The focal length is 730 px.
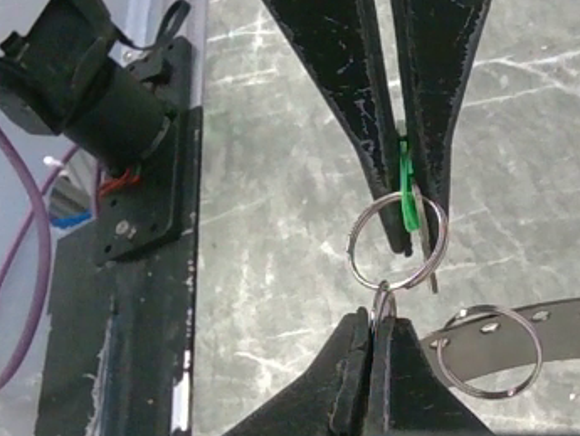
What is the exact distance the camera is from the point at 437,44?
0.426 feet

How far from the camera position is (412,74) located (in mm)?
136

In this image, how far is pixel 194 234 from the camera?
48.9 centimetres

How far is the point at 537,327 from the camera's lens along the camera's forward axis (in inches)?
12.38

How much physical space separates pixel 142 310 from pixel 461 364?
0.749 ft

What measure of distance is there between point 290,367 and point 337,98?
0.27 meters

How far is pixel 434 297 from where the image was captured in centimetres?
35.6

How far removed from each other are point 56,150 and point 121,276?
18.8 cm

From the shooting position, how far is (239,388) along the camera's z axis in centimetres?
40.1

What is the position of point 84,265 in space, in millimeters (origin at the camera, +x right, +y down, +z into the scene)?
(-139, 33, 535)

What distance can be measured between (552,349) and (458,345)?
45 mm

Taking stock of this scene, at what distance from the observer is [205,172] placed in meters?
0.52

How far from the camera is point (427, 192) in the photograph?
0.16 m

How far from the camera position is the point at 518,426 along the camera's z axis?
0.974 feet

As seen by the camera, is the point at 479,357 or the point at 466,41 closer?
the point at 466,41

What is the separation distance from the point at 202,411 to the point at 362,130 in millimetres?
296

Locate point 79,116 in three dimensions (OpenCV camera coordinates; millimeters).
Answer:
(-135, -66, 512)

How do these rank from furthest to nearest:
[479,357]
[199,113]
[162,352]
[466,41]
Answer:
1. [199,113]
2. [162,352]
3. [479,357]
4. [466,41]

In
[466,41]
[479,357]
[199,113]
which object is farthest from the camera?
[199,113]

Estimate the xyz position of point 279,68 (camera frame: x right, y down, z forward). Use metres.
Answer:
(-0.005, -0.106, 0.531)

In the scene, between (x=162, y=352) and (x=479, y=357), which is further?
(x=162, y=352)

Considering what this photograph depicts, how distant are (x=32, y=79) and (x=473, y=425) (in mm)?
427
